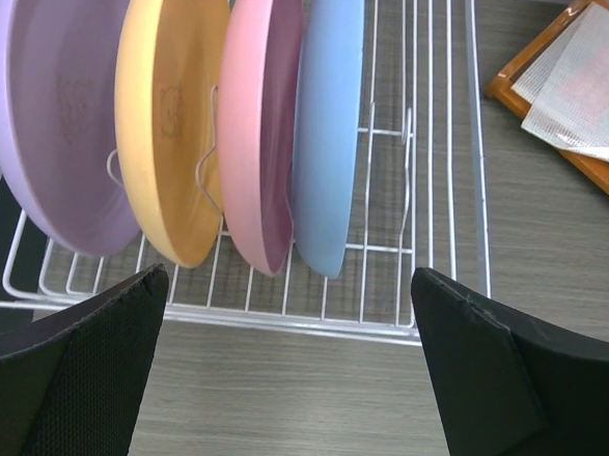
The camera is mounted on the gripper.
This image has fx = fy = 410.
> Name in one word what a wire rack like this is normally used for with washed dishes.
Drying
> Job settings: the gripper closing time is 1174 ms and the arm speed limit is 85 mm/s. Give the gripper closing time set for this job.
The gripper closing time is 1174 ms.
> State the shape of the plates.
Round and shallow
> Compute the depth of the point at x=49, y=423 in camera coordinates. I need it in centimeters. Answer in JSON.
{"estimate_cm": 7.7}
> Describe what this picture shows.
Four pastel-coloured plates stand upright in a white wire rack on a grey wood-look surface, with dark gripper fingers at the lower corners and part of a brown-framed object at the upper right.
